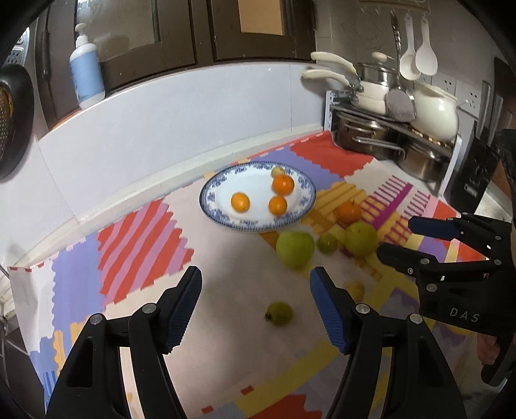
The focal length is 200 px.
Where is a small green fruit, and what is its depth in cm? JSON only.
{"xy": [280, 313], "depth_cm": 19.2}
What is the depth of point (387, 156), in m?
0.468
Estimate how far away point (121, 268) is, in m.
0.269
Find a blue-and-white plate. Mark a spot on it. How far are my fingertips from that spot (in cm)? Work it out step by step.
Where the fingertips would meet: pixel (255, 270), depth ≈ 13.1 cm
Blue-and-white plate: pixel (251, 178), depth ≈ 42.4 cm
Ahead = object depth − fingertip depth = 42.4 − 13.1 = 29.3 cm
Right of the fingertips ≈ -0.9 cm
Down from the fingertips ≈ -12.4 cm
Straight-line distance = √(ahead² + right² + down²) = √(29.3² + (-0.9)² + (-12.4)²) = 31.8 cm
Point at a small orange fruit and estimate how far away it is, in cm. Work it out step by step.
Pixel: (282, 184)
Opposite edges: (272, 185), (294, 185)
Size in pixels = 294 − 272 = 22 px
Real size ≈ 4.1 cm
Distance from the camera = focal length × real size / size in pixels = 200 × 4.1 / 22 = 37.3 cm
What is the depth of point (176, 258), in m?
0.281
